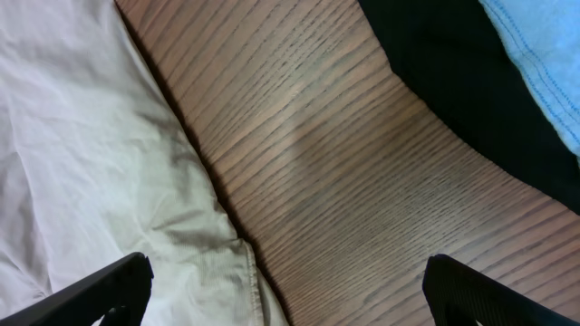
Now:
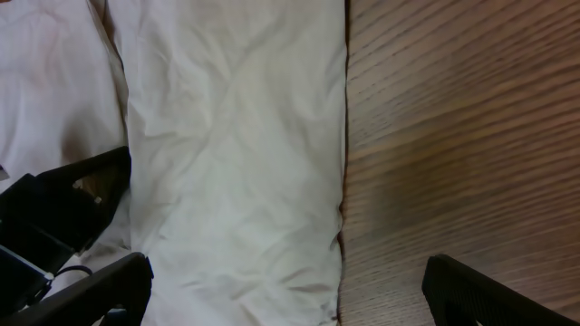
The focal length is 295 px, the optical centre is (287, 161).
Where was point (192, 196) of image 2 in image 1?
[74, 264]
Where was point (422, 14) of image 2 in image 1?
[203, 36]
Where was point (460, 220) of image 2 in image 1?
[306, 223]
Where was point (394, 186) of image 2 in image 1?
[240, 207]
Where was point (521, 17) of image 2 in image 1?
[287, 19]
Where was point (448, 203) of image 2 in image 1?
[290, 210]
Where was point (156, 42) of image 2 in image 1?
out of view
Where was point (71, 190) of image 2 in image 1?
out of view
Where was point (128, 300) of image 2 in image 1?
on the gripper
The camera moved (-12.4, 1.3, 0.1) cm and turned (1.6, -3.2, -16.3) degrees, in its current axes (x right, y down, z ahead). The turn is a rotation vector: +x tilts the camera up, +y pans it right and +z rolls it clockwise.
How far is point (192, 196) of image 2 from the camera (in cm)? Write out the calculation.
Match in image 1: (74, 264)
Lens distortion: small
Without the rotation = (74, 264) rotated by (-1.6, 3.2, 16.3) degrees = (76, 209)
Shift in x = 76 - 192 = -116 px
Pixels from centre = 76 - 287 = -211 px
Depth = (focal length · move right - pixels from centre · move ahead) / shift = (295 · (-12.4) - (-211) · 0.1) / (-116) = (-3658 - (-21.1)) / (-116) = -3636.9 / (-116) = 31.4 cm
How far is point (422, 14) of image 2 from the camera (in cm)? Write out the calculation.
Match in image 1: (203, 36)
Lens distortion: small
Without the rotation = (203, 36) rotated by (-1.6, 3.2, 16.3) degrees = (257, 31)
Shift in x = 257 - 422 = -165 px
Pixels from centre = 257 - 287 = -30 px
Depth = (focal length · move right - pixels from centre · move ahead) / shift = (295 · (-12.4) - (-30) · 0.1) / (-165) = (-3658 - (-3)) / (-165) = -3655 / (-165) = 22.2 cm
